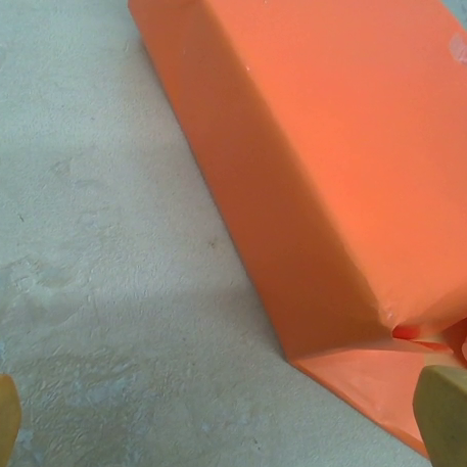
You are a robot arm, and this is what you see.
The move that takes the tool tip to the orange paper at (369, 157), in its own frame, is 5.7 centimeters to the right, 3.6 centimeters up and 7.6 centimeters forward.
